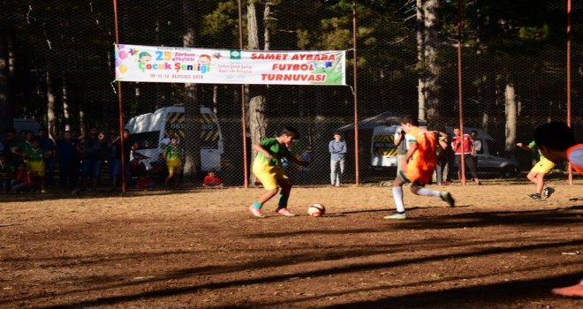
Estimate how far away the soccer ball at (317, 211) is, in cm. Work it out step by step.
Edge pixels: (307, 210), (325, 210)
Real size ≈ 29.0 cm
Apparent size = 325 - 307 = 18 px
Focal length ≈ 880 px
Depth = focal length · real size / apparent size = 880 · 29.0 / 18 = 1417.8 cm
